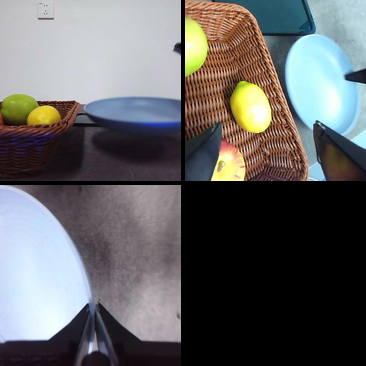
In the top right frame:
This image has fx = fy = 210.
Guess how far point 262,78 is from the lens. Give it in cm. 34.2cm
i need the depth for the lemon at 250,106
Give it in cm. 29.3cm
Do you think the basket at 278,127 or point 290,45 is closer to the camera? The basket at 278,127
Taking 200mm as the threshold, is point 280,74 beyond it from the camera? Yes
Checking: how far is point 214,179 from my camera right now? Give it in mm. 223mm
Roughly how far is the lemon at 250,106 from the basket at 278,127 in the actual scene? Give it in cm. 6.8cm
